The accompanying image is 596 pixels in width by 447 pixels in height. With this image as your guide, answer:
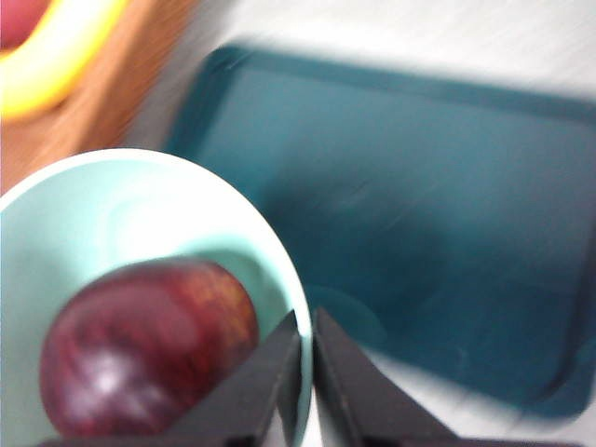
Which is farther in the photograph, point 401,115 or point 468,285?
point 401,115

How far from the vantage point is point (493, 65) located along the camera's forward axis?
0.243 metres

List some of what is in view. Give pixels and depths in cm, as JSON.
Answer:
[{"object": "plum", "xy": [147, 347], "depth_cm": 11.2}]

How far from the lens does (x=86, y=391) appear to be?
0.109 m

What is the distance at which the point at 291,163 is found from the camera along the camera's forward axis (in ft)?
0.842

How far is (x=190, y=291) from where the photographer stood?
12.4 centimetres

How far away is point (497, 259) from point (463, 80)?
0.105m

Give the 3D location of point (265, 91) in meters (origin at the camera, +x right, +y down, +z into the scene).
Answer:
(-0.026, -0.086, 0.277)

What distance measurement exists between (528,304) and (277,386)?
164 mm

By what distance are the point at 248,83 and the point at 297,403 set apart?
0.229 meters

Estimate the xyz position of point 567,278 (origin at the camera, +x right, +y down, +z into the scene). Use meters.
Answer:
(0.124, 0.027, 0.200)

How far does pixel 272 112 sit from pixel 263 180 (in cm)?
4.7

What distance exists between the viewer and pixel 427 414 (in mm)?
72

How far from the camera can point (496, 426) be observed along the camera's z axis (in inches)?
7.60

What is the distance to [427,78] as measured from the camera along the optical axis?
0.248m

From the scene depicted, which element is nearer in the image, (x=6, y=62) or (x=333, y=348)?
(x=333, y=348)

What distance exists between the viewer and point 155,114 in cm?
30.0

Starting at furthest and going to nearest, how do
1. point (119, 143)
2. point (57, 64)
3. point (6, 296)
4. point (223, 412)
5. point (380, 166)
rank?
point (119, 143) → point (57, 64) → point (380, 166) → point (6, 296) → point (223, 412)
